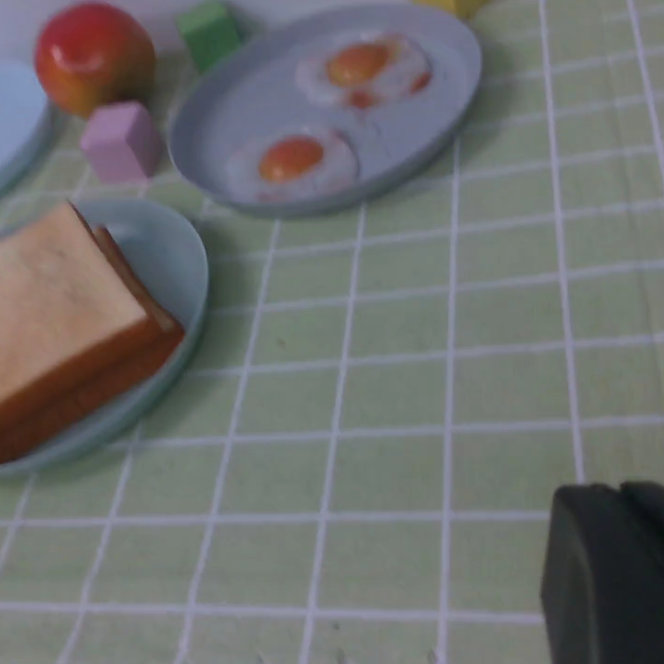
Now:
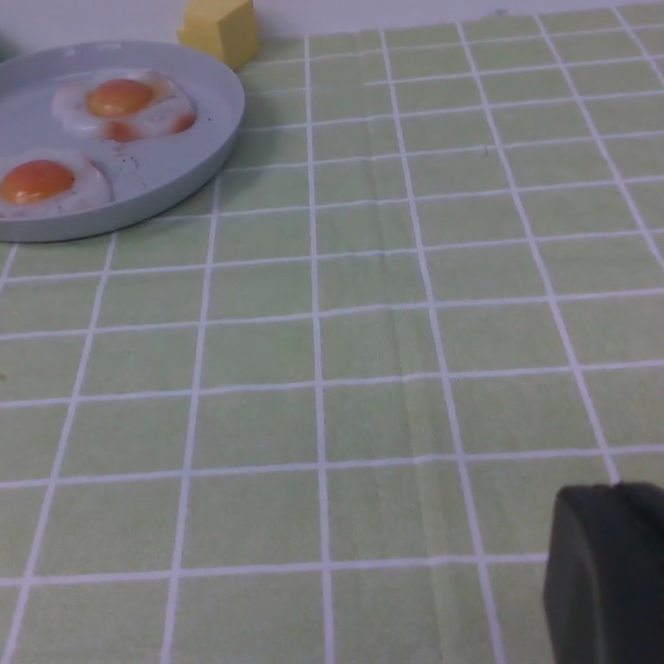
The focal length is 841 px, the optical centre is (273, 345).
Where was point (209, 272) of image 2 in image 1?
[455, 236]
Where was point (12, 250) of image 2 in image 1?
[276, 223]
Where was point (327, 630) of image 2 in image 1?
hidden
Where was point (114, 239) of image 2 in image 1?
[364, 207]
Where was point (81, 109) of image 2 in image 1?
[323, 79]
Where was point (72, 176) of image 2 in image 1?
[321, 150]
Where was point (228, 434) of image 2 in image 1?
[484, 393]
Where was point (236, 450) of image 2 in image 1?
[493, 408]
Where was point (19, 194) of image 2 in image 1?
[277, 172]
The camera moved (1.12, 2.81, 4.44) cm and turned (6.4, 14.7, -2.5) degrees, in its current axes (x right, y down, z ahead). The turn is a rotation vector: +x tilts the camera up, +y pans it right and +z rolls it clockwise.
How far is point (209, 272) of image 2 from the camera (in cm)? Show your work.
In image 1: (455, 236)
Lens distortion: small
Corrected for the turn = (455, 236) rotated by (-6.4, -14.7, 2.5) degrees = (238, 336)
Disparity in y = 336 - 272 = 64 px
Pixels from centre = 336 - 345 = -9 px
Depth = (focal length * move down - pixels from centre * move ahead) / disparity = (841 * 2.81 - (-9) * 4.44) / 64 = (2363.21 - (-39.96)) / 64 = 2403.17 / 64 = 37.5 cm
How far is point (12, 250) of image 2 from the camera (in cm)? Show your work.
In image 1: (276, 223)
Lens distortion: small
Corrected for the turn = (276, 223) rotated by (-6.4, -14.7, 2.5) degrees = (60, 311)
Disparity in y = 311 - 250 = 61 px
Pixels from centre = 311 - 345 = -34 px
Depth = (focal length * move down - pixels from centre * move ahead) / disparity = (841 * 2.81 - (-34) * 4.44) / 61 = (2363.21 - (-150.96)) / 61 = 2514.17 / 61 = 41.2 cm
